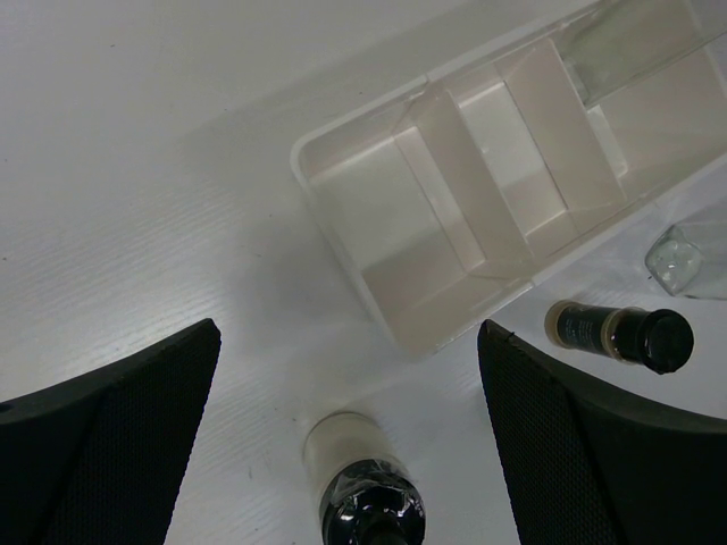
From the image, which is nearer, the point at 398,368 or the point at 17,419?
the point at 17,419

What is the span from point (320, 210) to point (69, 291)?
0.629ft

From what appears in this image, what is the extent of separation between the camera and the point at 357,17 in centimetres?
34.3

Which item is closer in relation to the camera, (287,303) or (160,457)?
(160,457)

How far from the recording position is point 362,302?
1.131ft

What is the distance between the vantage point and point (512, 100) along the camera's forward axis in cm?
36.6

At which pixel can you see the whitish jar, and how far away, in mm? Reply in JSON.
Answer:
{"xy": [356, 460], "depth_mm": 261}

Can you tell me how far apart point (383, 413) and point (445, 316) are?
0.106 metres

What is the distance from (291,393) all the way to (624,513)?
0.289 m

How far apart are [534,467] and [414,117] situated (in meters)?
0.275

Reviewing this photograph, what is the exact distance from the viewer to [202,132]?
31.9cm

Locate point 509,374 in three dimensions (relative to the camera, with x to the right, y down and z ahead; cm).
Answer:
(3.7, 2.5, 11.4)

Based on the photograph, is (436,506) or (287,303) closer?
(287,303)

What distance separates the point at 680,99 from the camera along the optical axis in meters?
0.328

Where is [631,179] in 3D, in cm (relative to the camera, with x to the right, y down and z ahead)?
(23.1, -8.4, 38.2)

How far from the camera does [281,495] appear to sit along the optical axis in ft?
1.094

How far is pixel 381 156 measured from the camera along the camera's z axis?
344mm

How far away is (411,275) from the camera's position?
350mm
